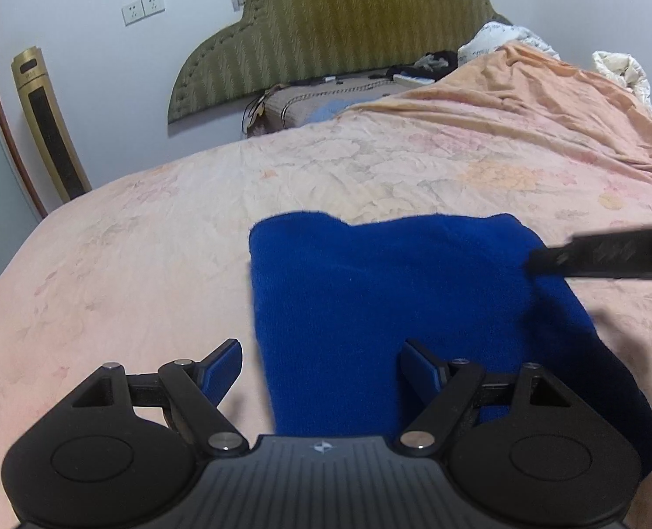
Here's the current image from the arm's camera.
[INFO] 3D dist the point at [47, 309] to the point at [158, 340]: 21 centimeters
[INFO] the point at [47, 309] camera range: 29 centimeters
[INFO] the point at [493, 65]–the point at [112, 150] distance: 141 centimeters
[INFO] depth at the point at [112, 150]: 113 centimeters
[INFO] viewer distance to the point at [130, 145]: 116 centimeters
